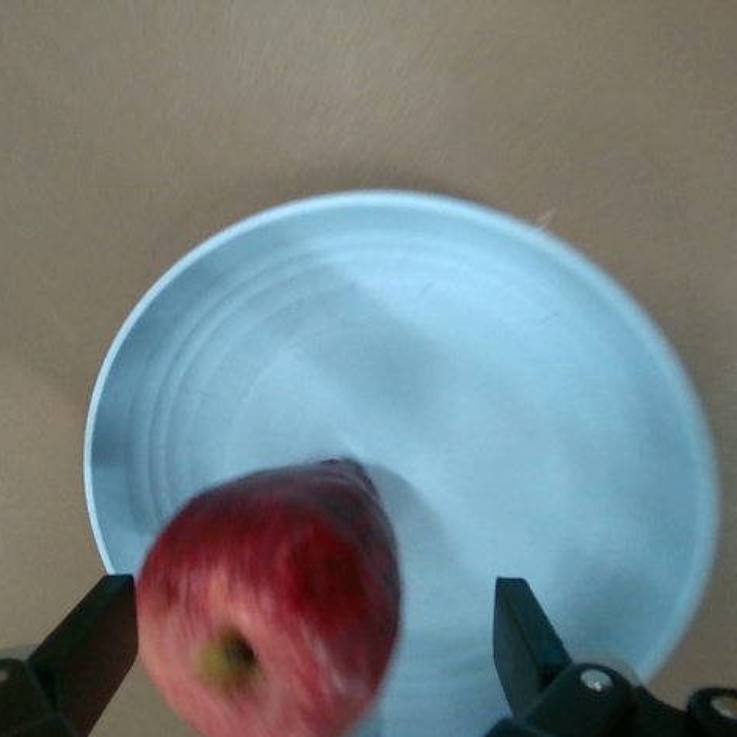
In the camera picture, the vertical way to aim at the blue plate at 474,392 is up.
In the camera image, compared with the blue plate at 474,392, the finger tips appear lower.
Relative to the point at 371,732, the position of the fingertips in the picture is higher.
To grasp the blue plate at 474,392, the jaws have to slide right.
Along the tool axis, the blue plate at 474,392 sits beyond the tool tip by 42 millimeters.
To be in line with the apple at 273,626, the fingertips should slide 9 millimeters left.
